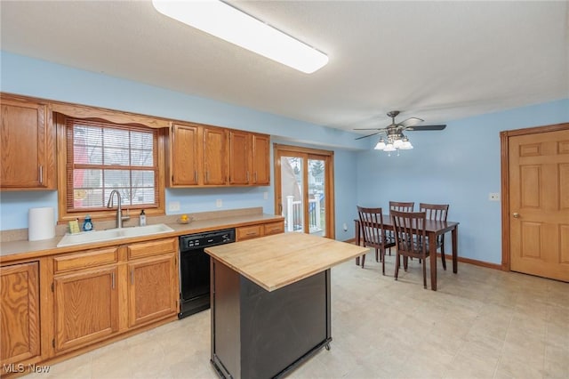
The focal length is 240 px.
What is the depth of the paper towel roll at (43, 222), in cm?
203.1
